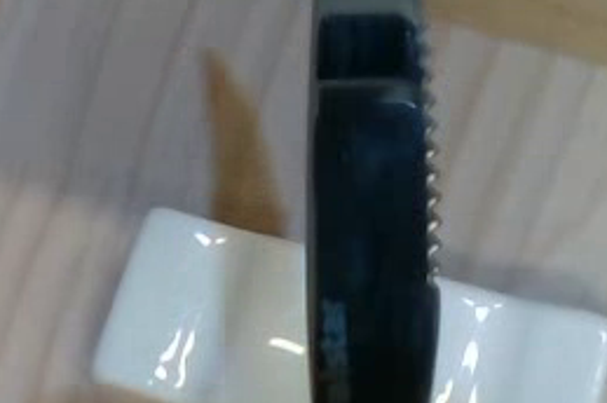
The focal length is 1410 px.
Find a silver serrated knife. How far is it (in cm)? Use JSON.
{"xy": [371, 249], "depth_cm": 15.3}
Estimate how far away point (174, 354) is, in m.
0.31
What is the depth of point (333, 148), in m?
0.15
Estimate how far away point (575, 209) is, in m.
0.31
